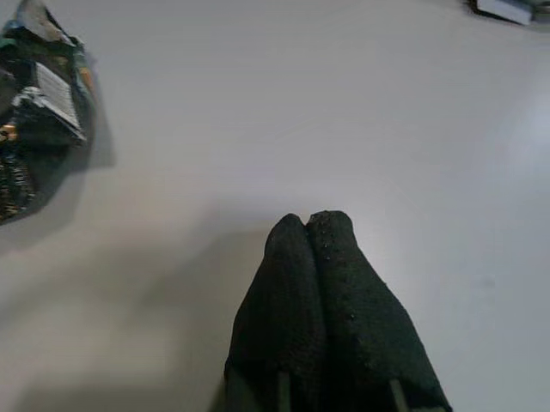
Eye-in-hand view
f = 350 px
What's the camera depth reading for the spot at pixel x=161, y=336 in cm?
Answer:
9.7
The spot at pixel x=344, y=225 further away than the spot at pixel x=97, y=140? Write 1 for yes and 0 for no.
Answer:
0
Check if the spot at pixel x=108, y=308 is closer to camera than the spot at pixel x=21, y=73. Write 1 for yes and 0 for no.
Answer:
1
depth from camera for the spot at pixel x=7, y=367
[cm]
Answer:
9.1
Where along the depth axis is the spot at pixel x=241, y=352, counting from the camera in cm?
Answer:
6.0
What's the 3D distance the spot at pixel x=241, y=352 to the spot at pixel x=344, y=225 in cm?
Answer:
3.8
